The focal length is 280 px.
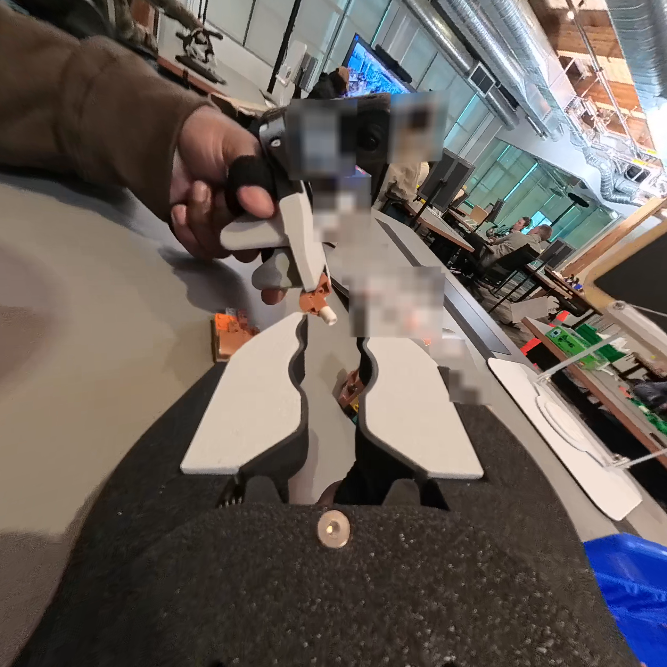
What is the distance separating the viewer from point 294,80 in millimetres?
3055

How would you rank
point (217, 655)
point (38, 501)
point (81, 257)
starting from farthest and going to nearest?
point (81, 257) → point (38, 501) → point (217, 655)

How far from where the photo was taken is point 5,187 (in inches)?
7.94

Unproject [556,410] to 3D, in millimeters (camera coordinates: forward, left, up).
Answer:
(418, -333, -115)

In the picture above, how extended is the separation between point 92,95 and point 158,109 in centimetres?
4.2

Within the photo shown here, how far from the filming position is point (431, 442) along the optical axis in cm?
7.0

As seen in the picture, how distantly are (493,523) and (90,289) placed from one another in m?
0.23

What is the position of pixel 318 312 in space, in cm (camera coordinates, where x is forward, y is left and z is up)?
(16.7, 0.9, 1.3)

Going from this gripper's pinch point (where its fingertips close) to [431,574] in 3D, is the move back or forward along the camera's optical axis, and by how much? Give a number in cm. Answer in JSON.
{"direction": "back", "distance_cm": 10.0}

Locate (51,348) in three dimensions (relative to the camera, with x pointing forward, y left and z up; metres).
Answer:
(0.146, 0.147, -0.008)

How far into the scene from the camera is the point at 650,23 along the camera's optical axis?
87.73 inches

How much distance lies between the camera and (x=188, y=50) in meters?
1.57

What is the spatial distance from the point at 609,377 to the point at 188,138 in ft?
7.13

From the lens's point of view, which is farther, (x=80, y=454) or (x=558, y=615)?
(x=80, y=454)

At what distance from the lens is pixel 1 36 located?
171 mm

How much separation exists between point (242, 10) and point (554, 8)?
4.51 meters

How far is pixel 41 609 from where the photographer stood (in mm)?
92

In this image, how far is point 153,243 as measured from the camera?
24.0 centimetres

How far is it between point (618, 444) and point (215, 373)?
1906 mm

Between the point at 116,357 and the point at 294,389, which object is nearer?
the point at 294,389

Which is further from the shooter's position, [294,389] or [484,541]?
[294,389]

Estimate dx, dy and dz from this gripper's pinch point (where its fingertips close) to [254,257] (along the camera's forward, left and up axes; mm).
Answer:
(81, 64, 53)

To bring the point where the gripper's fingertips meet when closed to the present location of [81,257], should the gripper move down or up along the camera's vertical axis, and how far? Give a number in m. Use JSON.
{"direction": "up", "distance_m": 0.044}

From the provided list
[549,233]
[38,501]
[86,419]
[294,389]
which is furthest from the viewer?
[549,233]

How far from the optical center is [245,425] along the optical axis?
0.239 ft

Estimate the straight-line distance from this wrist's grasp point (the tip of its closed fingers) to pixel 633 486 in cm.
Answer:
53.7

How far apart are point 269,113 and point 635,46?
13.939 feet
